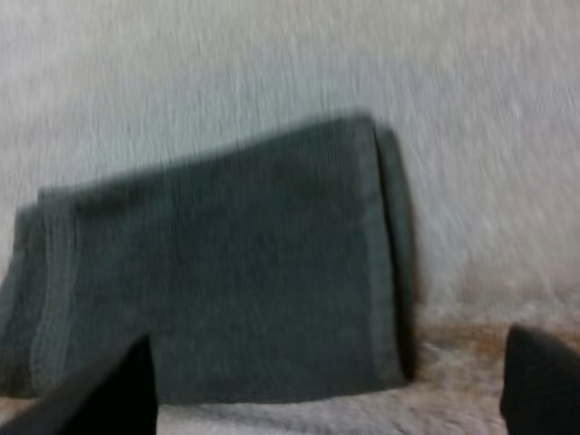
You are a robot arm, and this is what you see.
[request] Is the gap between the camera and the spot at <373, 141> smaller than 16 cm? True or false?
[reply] false
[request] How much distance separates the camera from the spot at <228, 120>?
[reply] That's 32.0 cm.
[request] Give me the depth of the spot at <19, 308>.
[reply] The spot at <19, 308> sits about 37.0 cm away.
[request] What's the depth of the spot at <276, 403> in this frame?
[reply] The spot at <276, 403> sits about 27.2 cm away.
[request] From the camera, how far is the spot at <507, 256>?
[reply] 23.6 cm or so.
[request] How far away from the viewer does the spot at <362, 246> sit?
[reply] Around 26.9 cm.
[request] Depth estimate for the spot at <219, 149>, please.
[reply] That's 31.9 cm.
